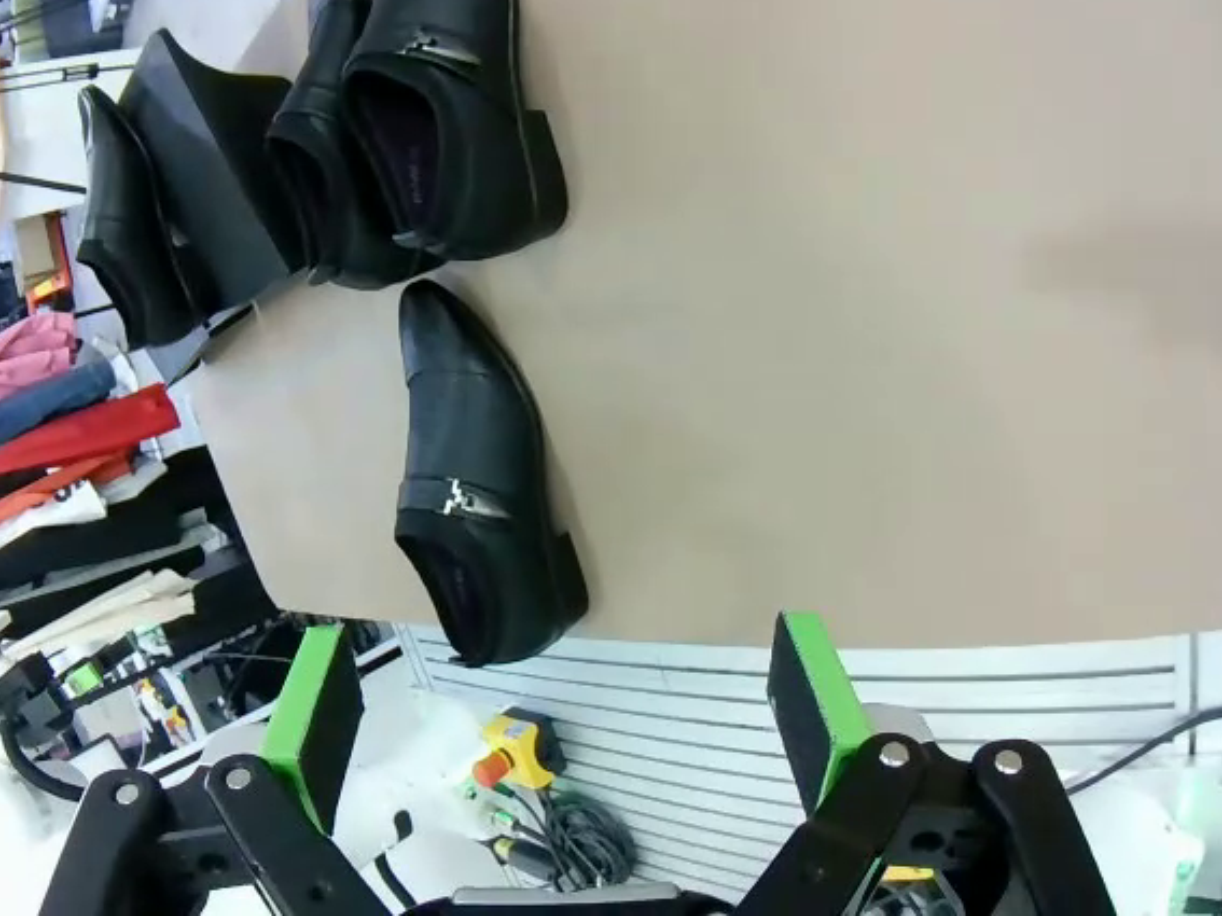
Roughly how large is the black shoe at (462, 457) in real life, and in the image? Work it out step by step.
Real size: about 27.4 cm
Endpoints: (416, 282), (516, 657)
Apparent size = sqrt((516 - 416)^2 + (657 - 282)^2) = 388 px
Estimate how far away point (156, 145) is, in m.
0.64
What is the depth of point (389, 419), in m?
0.68
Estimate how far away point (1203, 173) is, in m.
0.22
